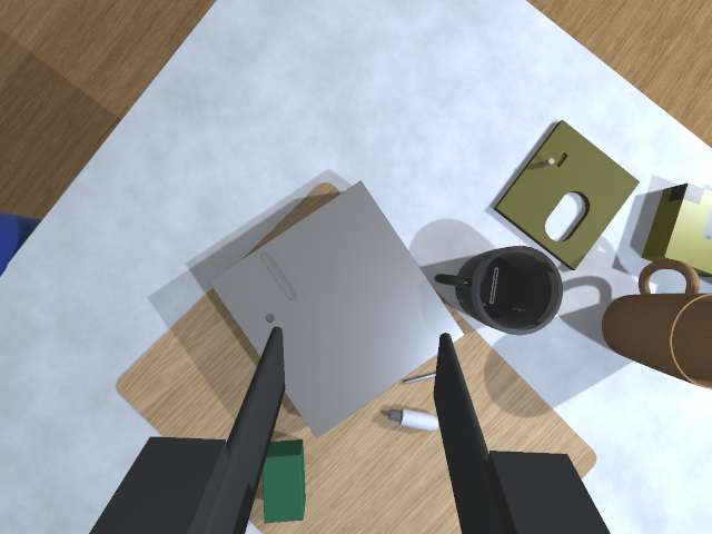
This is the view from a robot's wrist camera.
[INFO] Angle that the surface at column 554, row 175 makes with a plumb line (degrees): 90
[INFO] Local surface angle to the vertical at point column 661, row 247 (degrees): 1
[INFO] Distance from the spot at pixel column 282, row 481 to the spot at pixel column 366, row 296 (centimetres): 20.1
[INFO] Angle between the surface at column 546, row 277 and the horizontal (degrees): 89
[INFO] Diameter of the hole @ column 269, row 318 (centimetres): 0.9
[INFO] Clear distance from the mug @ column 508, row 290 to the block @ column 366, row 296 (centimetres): 0.6
